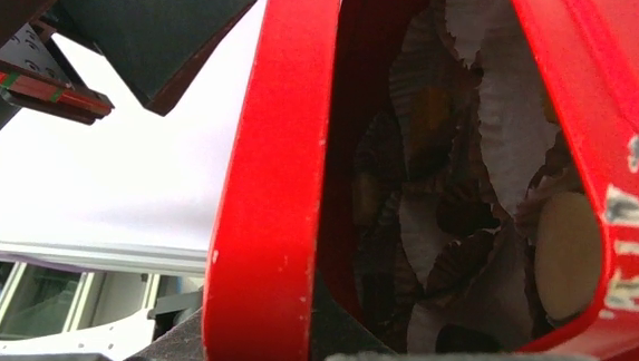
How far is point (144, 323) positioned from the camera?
37.3 cm

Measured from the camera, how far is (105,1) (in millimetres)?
243

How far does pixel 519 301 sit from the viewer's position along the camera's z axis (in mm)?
170

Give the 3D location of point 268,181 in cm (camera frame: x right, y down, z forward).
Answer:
(-0.7, 0.0, 6.9)

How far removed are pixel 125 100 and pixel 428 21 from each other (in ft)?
1.335

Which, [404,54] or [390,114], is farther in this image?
[390,114]

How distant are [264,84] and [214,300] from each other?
0.120ft

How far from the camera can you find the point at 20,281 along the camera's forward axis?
2.128 meters

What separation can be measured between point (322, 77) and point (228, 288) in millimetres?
38

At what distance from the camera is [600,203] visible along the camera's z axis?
0.077 meters

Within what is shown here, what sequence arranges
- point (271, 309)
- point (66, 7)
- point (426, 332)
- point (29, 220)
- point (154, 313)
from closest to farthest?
point (271, 309)
point (426, 332)
point (66, 7)
point (154, 313)
point (29, 220)

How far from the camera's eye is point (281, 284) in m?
0.061

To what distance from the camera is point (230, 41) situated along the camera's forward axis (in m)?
0.500

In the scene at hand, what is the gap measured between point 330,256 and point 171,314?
15.4 cm

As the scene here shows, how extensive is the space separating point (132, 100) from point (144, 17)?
334 millimetres

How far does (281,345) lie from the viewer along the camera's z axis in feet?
0.195

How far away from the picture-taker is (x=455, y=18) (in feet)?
0.727

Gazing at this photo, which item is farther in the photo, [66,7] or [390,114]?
[390,114]

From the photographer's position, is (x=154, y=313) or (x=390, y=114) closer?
(x=390, y=114)

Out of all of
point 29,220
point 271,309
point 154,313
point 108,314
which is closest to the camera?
point 271,309

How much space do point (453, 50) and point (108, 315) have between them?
2.483 meters

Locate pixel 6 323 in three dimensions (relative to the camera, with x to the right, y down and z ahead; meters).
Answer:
(-1.388, 0.634, 2.039)

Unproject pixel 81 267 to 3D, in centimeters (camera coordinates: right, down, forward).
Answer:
(-36.2, 13.3, 71.5)
